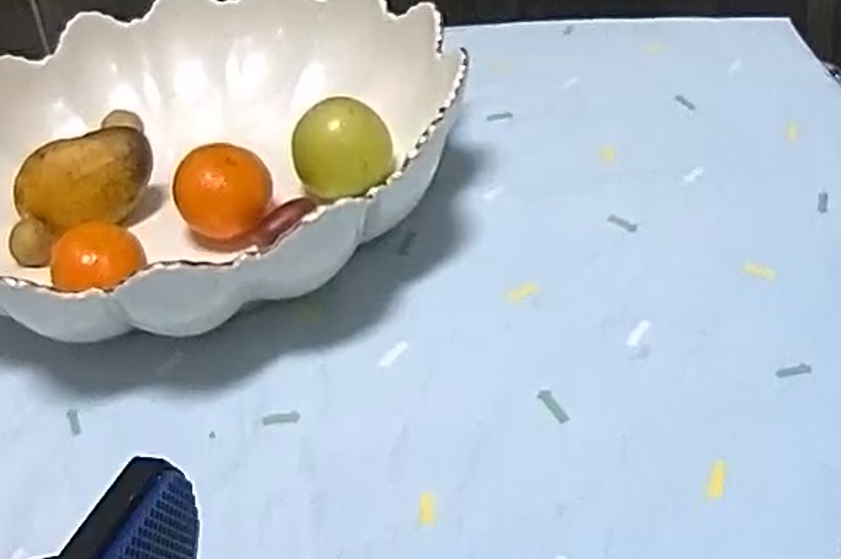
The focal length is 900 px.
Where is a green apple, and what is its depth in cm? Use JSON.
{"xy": [343, 146], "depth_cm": 40.3}
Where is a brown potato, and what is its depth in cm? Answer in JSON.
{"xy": [85, 179], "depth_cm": 39.3}
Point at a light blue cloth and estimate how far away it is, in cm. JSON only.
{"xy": [515, 521], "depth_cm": 28.0}
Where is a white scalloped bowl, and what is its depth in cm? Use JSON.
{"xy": [165, 310], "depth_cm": 30.7}
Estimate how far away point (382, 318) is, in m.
0.367
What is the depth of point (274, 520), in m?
0.285
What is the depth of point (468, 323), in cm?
36.0
